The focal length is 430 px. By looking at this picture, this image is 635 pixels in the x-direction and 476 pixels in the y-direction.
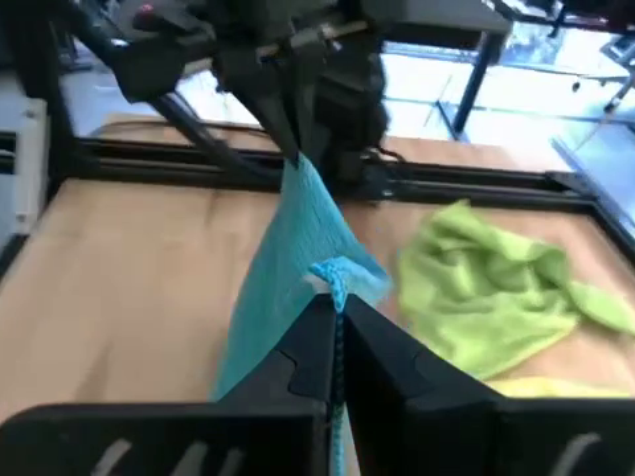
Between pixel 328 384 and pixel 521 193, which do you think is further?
pixel 521 193

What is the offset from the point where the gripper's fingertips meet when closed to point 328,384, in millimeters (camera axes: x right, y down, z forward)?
(-3, 3, -45)

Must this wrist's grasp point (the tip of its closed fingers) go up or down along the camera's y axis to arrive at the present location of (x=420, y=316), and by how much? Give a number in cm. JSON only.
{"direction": "down", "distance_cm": 6.1}

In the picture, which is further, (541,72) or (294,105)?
(541,72)

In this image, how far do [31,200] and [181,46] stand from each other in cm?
32.5

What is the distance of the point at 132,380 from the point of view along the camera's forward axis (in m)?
0.349

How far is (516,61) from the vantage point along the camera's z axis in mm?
3217

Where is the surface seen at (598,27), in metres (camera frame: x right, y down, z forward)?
(1.175, -0.885, 1.843)

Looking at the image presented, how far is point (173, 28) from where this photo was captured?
0.780 ft

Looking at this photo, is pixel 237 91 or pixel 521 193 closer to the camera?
pixel 237 91

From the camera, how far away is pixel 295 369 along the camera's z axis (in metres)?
0.066

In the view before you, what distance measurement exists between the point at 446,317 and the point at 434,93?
8.192 ft

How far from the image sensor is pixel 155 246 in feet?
1.525

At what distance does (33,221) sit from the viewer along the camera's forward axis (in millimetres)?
455

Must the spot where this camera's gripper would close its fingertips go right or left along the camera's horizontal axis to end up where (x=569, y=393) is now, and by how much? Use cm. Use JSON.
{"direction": "right", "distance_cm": 22.3}

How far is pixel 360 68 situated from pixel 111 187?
13.20 inches

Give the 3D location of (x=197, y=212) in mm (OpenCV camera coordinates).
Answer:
(-147, -32, 518)

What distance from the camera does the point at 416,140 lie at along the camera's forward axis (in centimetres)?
74.6

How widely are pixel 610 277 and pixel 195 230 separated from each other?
0.510 meters

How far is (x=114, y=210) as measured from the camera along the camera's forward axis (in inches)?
19.55

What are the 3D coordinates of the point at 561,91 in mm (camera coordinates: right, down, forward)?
(1763, -1060, 3175)

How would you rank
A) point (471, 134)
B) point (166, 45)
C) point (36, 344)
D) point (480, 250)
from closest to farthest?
point (166, 45), point (36, 344), point (480, 250), point (471, 134)

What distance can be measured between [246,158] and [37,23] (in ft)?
0.888

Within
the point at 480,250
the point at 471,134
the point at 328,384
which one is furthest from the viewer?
the point at 471,134

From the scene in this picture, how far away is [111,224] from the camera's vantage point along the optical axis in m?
0.481

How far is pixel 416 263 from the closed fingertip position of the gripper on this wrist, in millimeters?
403

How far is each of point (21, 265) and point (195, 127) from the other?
0.768 feet
